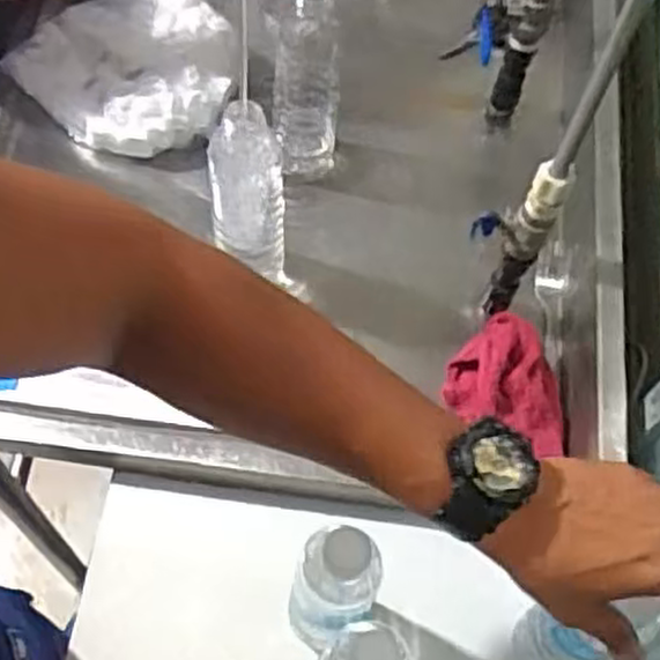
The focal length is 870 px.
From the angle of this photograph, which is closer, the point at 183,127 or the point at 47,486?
the point at 183,127

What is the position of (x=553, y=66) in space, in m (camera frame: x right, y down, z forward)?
(0.239, -0.282, 0.979)

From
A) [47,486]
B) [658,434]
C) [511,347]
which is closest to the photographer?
[658,434]

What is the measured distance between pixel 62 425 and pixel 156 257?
372 millimetres

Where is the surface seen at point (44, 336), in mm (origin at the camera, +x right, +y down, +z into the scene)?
(-127, 3, 381)

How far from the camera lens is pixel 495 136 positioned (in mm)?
950

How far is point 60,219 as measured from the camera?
37.4cm

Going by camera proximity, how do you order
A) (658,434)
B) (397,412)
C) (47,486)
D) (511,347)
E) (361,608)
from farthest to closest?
1. (47,486)
2. (511,347)
3. (658,434)
4. (361,608)
5. (397,412)

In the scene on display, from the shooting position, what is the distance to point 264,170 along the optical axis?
0.684 metres

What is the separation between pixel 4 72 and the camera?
0.870 meters

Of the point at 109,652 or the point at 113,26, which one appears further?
the point at 113,26

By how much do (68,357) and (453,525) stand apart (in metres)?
0.221

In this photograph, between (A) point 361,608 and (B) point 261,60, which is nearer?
(A) point 361,608

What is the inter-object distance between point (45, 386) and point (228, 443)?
0.167m

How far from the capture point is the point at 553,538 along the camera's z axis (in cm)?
48.0

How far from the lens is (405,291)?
829 mm

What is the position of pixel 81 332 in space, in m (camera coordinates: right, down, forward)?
(-0.113, 0.001, 0.393)

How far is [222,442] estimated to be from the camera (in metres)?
0.735

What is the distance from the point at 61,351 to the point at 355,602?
0.924ft

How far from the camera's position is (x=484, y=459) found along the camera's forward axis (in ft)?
1.543

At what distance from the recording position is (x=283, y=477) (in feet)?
2.398

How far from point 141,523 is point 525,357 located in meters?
0.355

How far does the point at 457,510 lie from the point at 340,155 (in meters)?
0.520
